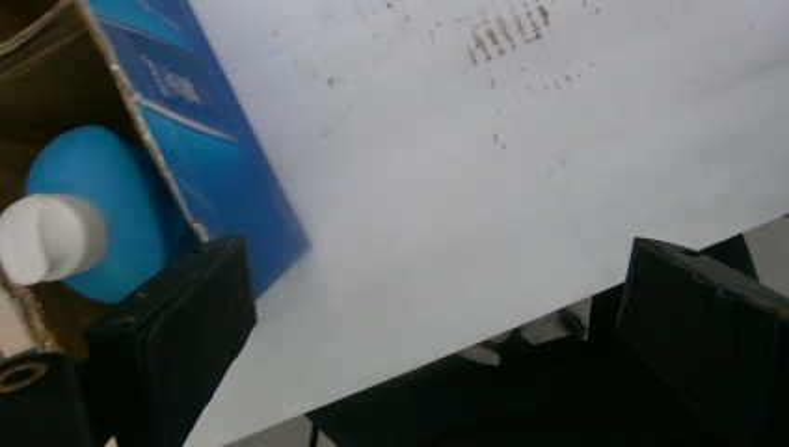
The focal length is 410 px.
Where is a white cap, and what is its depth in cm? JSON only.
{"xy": [47, 239], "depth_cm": 14.4}
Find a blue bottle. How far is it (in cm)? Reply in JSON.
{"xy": [103, 215], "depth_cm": 16.9}
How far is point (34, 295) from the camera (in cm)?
19.3
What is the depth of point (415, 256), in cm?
35.2
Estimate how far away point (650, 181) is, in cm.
34.6
